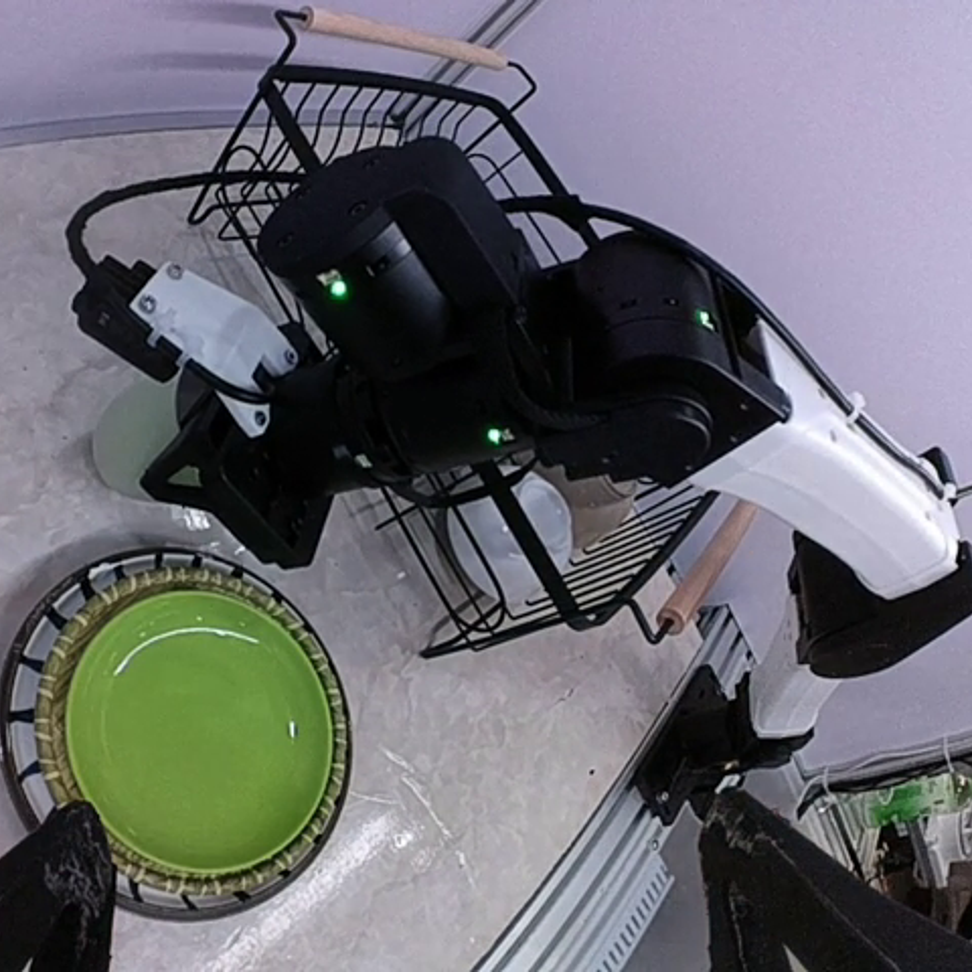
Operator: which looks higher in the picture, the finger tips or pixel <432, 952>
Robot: The finger tips
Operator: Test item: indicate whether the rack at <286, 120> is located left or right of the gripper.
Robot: Left
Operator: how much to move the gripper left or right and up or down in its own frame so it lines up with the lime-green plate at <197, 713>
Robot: Left by 10.6 cm, down by 18.0 cm
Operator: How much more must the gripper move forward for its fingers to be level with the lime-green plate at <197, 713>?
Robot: About 20.9 cm
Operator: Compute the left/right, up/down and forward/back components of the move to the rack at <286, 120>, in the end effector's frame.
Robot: Left by 6.8 cm, up by 11.6 cm, forward by 41.2 cm
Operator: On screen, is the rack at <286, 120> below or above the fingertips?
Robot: Above
